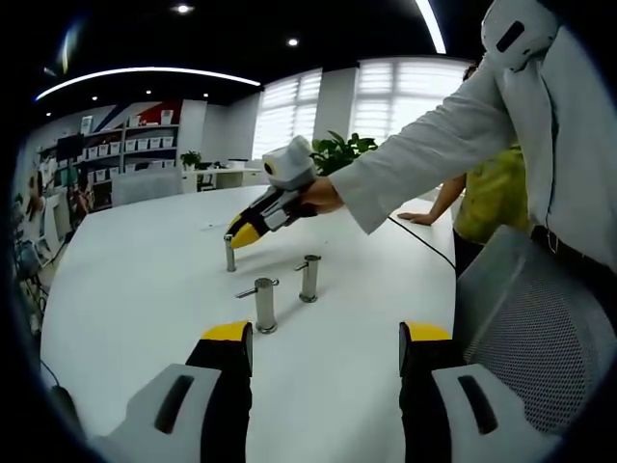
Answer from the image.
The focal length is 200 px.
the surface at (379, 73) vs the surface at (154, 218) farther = surface at (379, 73)
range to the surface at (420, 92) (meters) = 1.9
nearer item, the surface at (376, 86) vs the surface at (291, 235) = surface at (291, 235)
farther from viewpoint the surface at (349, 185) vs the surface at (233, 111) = surface at (233, 111)
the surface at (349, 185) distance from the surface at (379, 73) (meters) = 2.9
